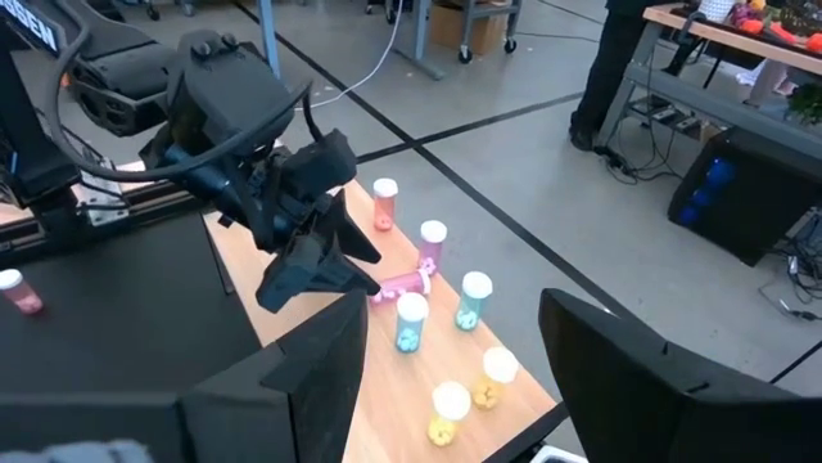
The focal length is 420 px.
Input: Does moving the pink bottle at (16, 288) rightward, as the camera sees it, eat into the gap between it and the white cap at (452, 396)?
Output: Yes.
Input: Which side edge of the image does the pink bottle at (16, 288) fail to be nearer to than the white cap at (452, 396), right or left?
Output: Right.
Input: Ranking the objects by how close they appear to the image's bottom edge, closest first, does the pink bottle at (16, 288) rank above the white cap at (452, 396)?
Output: No.
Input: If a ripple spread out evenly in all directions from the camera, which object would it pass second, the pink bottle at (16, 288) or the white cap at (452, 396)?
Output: The pink bottle.
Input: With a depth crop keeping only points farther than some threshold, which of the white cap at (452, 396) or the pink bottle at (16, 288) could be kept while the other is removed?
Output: The pink bottle.
